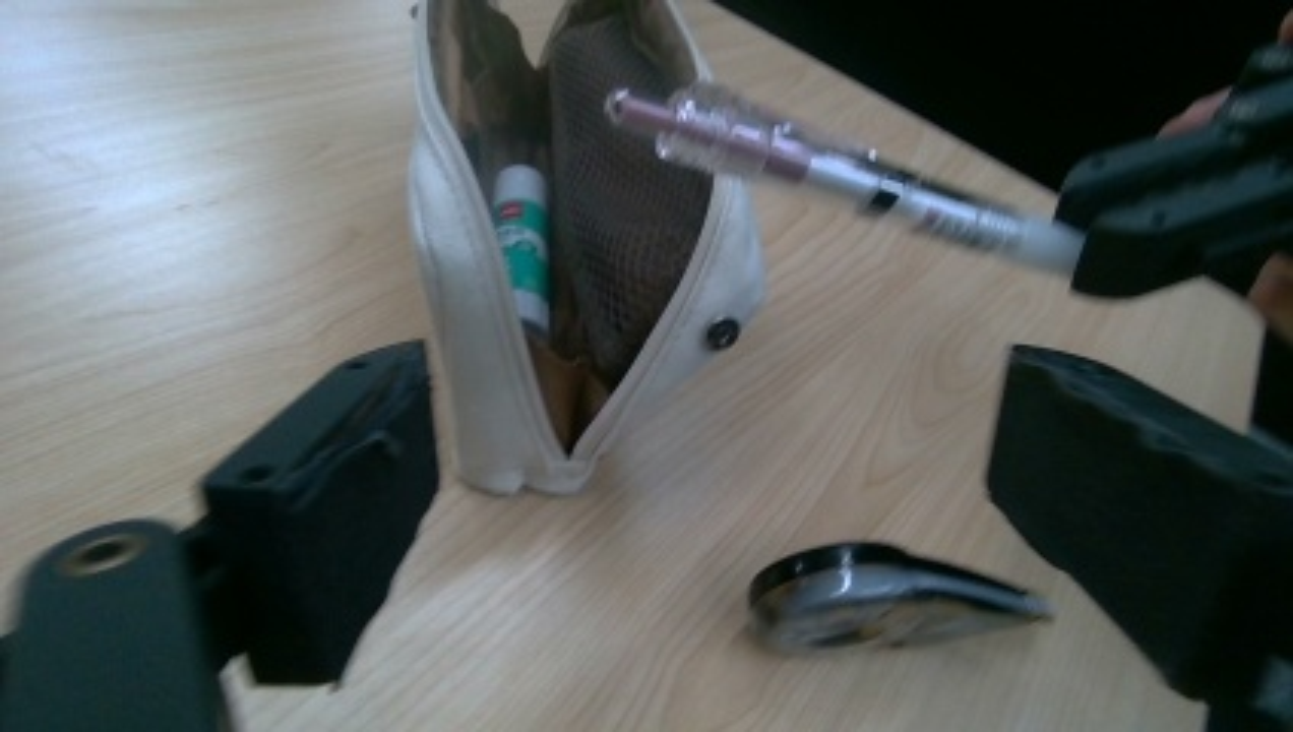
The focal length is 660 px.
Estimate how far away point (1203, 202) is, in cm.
14.1
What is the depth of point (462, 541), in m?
0.20
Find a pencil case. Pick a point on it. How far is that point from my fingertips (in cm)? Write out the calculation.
Where the fingertips would meet: pixel (705, 378), depth ≈ 11.2 cm
Pencil case: pixel (654, 230), depth ≈ 19.8 cm
Ahead = object depth - fingertip depth = 19.8 - 11.2 = 8.6 cm
Right of the fingertips ≈ -0.8 cm
Down from the fingertips ≈ -4.3 cm
Distance = √(ahead² + right² + down²) = √(8.6² + (-0.8)² + (-4.3)²) = 9.6 cm
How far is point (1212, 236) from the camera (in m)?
0.14
